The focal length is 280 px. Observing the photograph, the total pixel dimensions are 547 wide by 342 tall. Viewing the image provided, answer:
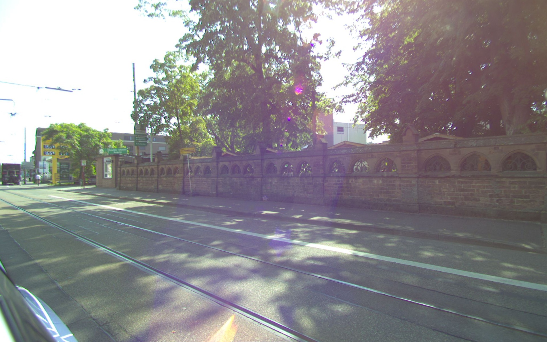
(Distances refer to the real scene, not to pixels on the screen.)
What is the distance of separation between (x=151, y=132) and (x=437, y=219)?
21.2 meters

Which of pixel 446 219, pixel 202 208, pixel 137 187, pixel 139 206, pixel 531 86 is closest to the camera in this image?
pixel 446 219

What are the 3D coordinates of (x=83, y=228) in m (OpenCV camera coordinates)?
(-5.33, 1.63, 8.18)

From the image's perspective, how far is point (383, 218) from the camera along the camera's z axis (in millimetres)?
8657

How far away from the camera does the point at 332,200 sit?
443 inches

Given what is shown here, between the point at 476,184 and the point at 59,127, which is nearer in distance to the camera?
the point at 476,184

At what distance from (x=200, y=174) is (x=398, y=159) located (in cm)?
1310

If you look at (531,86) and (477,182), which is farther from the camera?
(531,86)

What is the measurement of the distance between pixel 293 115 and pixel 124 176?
16.3m

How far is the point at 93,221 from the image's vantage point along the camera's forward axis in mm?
9353

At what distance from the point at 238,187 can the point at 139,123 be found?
1107cm

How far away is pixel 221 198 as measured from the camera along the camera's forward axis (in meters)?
15.6

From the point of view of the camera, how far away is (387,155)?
390 inches

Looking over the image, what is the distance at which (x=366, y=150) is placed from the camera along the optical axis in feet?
34.3

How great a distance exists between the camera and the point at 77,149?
38.3 metres

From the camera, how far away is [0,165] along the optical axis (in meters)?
50.6

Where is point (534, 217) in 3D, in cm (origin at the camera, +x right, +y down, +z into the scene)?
(684, 118, 732)

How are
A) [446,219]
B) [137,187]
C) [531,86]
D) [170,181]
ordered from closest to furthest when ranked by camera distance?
[446,219]
[531,86]
[170,181]
[137,187]

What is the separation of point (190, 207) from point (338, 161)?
23.0 ft

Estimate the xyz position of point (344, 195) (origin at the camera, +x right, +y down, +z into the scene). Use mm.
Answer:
(2892, 961, 10919)

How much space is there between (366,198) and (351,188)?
0.66 m

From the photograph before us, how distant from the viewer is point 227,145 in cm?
4086
